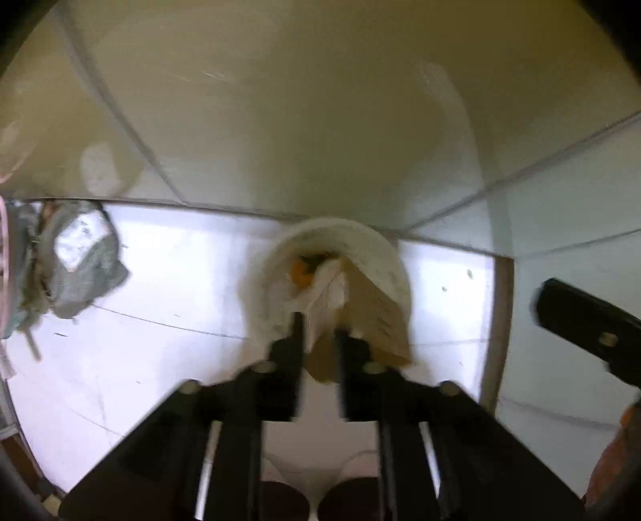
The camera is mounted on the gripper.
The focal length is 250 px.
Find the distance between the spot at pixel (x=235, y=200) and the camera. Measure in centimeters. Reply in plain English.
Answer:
Estimated at 33.1 cm.
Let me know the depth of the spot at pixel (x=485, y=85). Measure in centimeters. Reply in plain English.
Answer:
Close to 8.8 cm.
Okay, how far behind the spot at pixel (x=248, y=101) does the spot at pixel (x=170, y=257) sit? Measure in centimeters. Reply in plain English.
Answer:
Close to 23.4 cm.
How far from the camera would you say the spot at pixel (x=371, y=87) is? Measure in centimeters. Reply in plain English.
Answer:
Estimated at 11.4 cm.
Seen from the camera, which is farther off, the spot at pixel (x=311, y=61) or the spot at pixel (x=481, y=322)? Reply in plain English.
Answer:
The spot at pixel (x=481, y=322), I'd say.
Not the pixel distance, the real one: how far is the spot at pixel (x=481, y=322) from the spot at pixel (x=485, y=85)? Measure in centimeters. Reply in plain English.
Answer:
roughly 54.0 cm
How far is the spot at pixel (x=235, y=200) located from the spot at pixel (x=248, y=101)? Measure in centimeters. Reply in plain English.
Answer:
Close to 21.5 cm.
